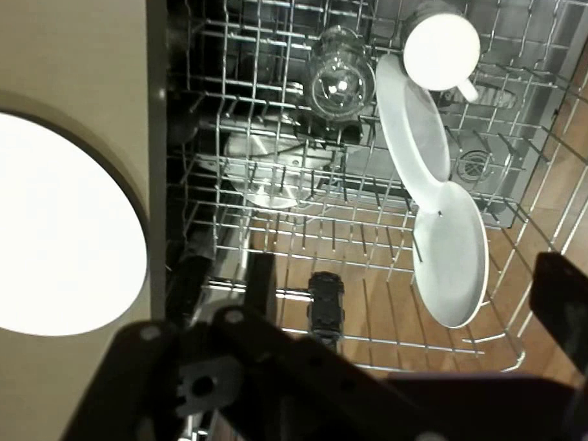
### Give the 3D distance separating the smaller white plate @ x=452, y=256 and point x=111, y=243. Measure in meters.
0.43 m

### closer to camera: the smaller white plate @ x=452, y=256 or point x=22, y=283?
point x=22, y=283

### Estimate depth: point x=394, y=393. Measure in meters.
0.08 m

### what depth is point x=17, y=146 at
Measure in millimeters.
362 mm

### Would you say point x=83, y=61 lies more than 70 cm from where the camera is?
no

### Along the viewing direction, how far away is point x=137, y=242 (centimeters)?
39 cm

